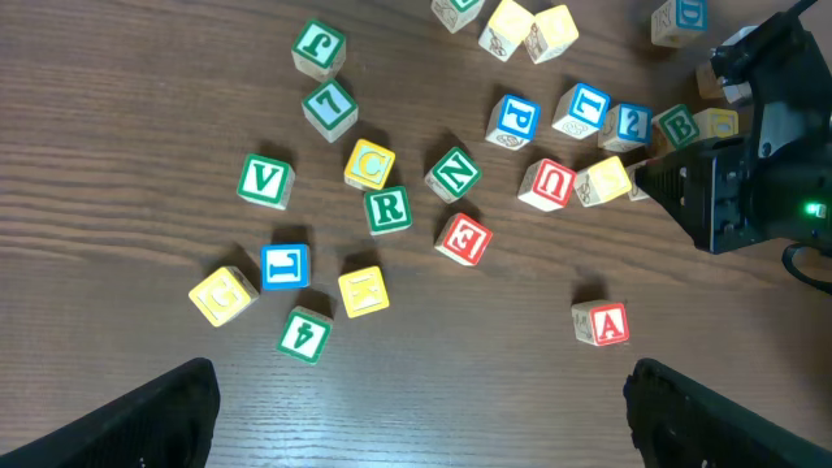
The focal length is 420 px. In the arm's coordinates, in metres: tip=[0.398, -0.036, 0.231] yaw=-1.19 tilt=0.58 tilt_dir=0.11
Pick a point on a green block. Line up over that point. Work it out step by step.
Green block: pixel (385, 202)
Going straight down, the gripper lands at: (365, 311)
Gap right in the image: about 0.012 m
Gap up in the image: about 0.079 m
Image right, in the arm's axes = (cos(yaw), sin(yaw)) = (cos(-1.19), sin(-1.19)) = (0.372, -0.928)
Image up, in the arm's axes = (-sin(yaw), cos(yaw)) = (0.928, 0.372)
Move = gap right * image right + gap up * image up = 0.012 * (0.372, -0.928) + 0.079 * (0.928, 0.372) = (0.078, 0.018) m
New position = tip + move = (0.398, -0.036) + (0.078, 0.018) = (0.476, -0.018) m
Length of the move = sqrt(0.078^2 + 0.018^2) = 0.080 m
Lined up already (within 0.02 m)? 0.080 >= 0.02, so no
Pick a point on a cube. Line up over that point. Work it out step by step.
Cube: pixel (585, 103)
Going straight down, the gripper lands at: (365, 311)
Gap right in the image: about 0.172 m
Gap up in the image: about 0.165 m
Image right, in the arm's axes = (cos(yaw), sin(yaw)) = (cos(-1.19), sin(-1.19)) = (0.372, -0.928)
Image up, in the arm's axes = (-sin(yaw), cos(yaw)) = (0.928, 0.372)
Move = gap right * image right + gap up * image up = 0.172 * (0.372, -0.928) + 0.165 * (0.928, 0.372) = (0.217, -0.098) m
New position = tip + move = (0.398, -0.036) + (0.217, -0.098) = (0.615, -0.134) m
Length of the move = sqrt(0.217^2 + (-0.098)^2) = 0.238 m
Lined up already (within 0.02 m)? 0.238 >= 0.02, so no
